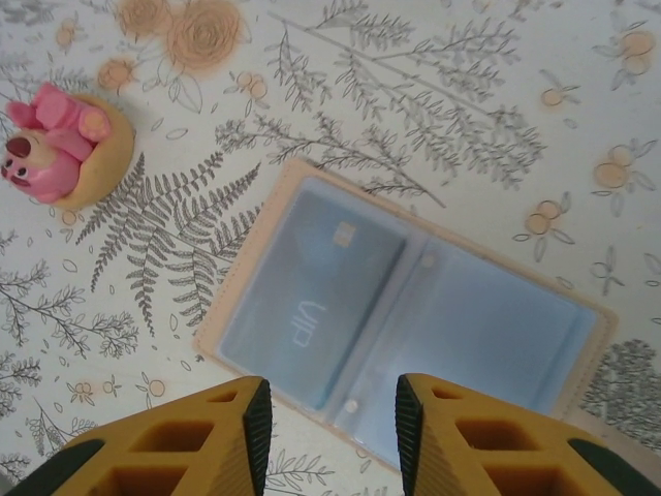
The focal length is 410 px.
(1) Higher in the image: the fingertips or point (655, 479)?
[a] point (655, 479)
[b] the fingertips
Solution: b
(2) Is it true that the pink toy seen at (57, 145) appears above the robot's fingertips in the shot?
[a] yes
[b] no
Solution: a
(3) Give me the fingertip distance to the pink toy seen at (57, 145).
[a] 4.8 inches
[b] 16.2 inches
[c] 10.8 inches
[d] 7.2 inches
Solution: d
